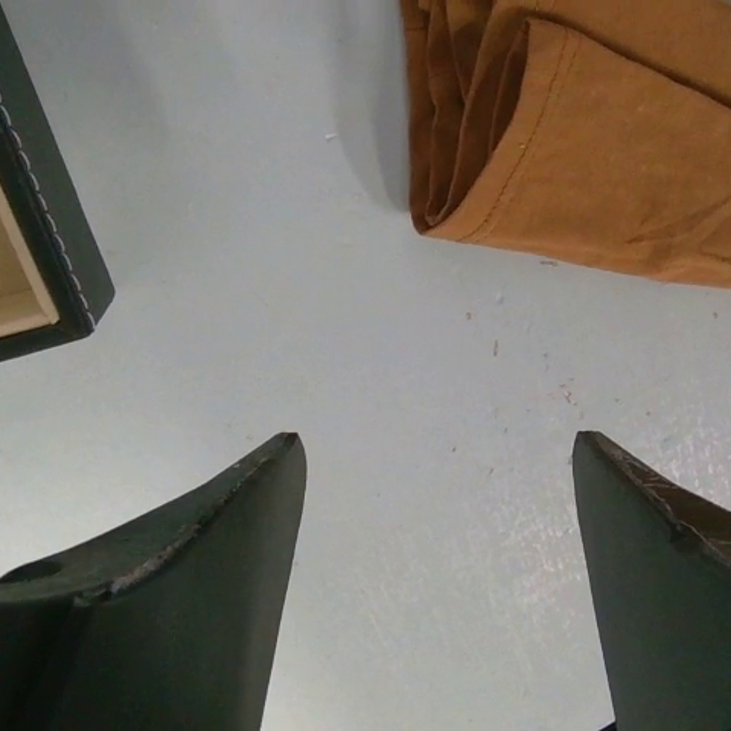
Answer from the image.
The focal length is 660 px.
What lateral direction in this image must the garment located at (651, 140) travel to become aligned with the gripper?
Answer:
left
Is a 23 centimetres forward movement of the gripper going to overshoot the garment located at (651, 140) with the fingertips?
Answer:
yes
